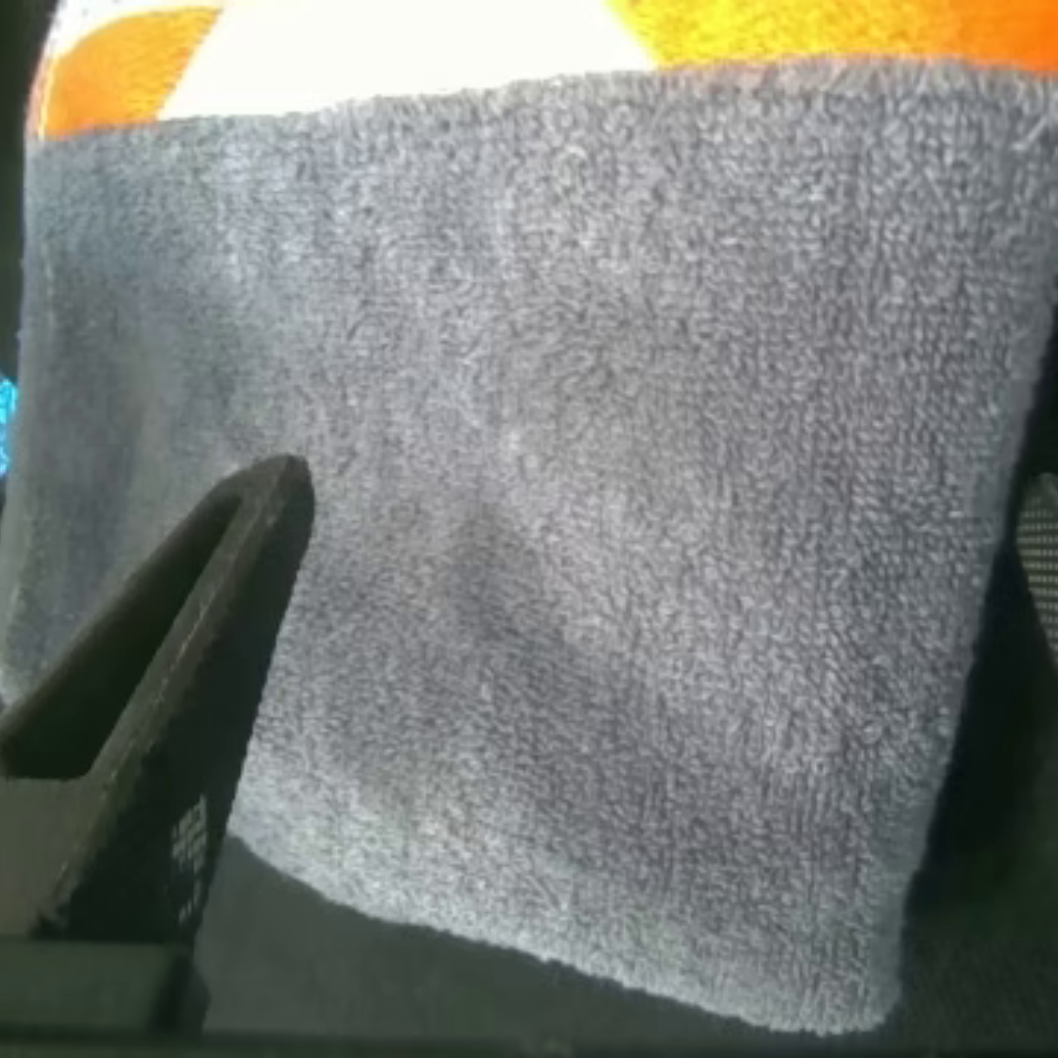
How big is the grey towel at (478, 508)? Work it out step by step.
Real size ≈ 13.2 cm
Edges: (385, 916), (577, 80)
Size in pixels = sqrt((577 - 385)^2 + (916 - 80)^2) = 858 px
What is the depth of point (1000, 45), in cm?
10.2
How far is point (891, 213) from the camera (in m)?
0.107
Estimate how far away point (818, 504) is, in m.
0.119
